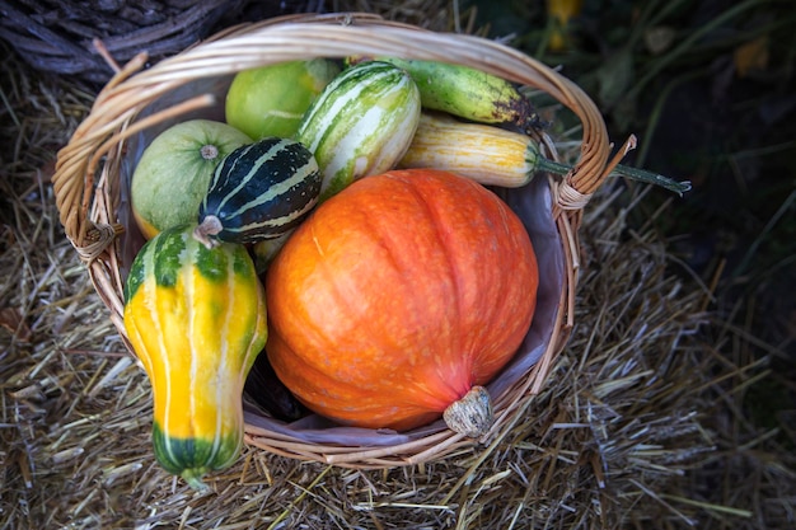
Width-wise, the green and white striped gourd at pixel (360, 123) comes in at 7.6 cm.
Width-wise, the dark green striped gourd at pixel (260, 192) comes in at 6.7 cm.
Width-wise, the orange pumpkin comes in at 20.0 cm.
